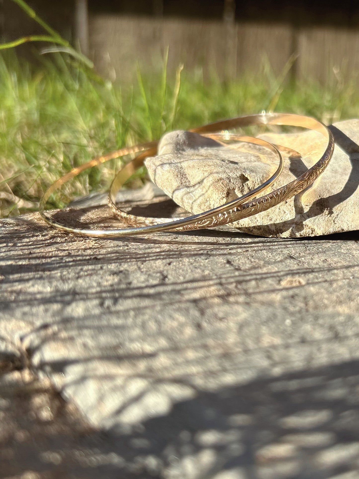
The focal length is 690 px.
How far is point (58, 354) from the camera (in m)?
0.178
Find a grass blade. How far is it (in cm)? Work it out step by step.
Position in the image: (144, 99)
Endpoints: (137, 64), (152, 139)
Apparent size = √((152 − 137)² + (139 − 64)²) = 76 px
Actual size ≈ 3.2 cm
Distance from the camera = focal length × actual size / apparent size = 690 × 3.2 / 76 = 29.1 cm
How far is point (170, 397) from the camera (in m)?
0.165
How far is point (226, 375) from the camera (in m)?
0.169
